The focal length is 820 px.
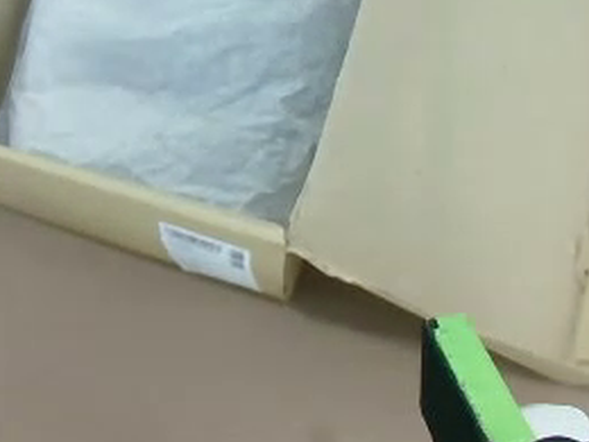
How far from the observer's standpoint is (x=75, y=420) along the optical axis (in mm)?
466

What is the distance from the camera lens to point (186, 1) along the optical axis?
421 millimetres

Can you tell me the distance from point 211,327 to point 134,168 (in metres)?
0.118

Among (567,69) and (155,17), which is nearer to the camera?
(155,17)

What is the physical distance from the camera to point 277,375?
0.479 m

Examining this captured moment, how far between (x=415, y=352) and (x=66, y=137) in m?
0.239

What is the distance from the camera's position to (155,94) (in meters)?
0.411

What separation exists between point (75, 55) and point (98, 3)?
1.35 inches

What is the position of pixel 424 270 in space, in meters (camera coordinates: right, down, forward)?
(0.068, 0.026, 0.419)

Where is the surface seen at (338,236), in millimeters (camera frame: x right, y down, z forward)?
(21, 8, 382)

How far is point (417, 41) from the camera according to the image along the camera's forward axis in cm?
42.4

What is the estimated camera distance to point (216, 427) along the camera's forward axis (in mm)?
468

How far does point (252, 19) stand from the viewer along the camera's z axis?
0.419 meters

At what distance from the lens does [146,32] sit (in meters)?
0.414

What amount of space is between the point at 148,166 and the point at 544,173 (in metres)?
0.241

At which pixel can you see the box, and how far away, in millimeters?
(279,37), 422 millimeters

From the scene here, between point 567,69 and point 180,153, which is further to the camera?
point 567,69
